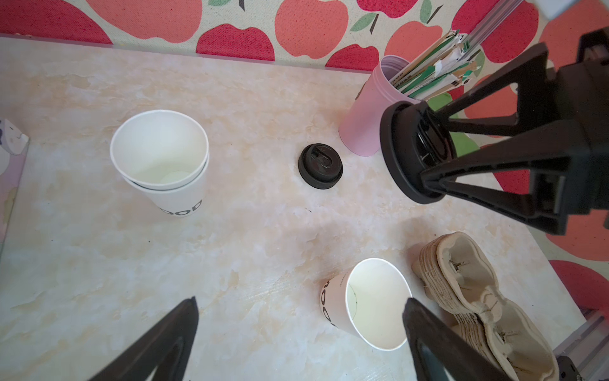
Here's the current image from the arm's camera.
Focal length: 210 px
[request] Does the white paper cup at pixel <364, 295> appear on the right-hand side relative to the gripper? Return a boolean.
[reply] true
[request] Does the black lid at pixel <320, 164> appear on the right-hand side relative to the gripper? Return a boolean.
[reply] true
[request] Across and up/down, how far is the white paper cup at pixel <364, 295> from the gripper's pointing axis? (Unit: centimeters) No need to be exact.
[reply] right: 10 centimeters / down: 20 centimeters
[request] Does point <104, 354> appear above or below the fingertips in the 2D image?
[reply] below
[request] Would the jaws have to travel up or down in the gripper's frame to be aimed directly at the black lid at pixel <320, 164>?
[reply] down
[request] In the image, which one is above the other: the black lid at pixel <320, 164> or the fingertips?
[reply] the black lid at pixel <320, 164>
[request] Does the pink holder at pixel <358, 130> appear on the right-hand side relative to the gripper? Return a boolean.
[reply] true
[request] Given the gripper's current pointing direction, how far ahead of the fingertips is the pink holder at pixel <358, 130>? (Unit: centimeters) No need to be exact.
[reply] 37 centimeters
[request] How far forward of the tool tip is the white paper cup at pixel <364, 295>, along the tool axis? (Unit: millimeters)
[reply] 158 millimeters
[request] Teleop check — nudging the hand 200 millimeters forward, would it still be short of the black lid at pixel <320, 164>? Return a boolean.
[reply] true
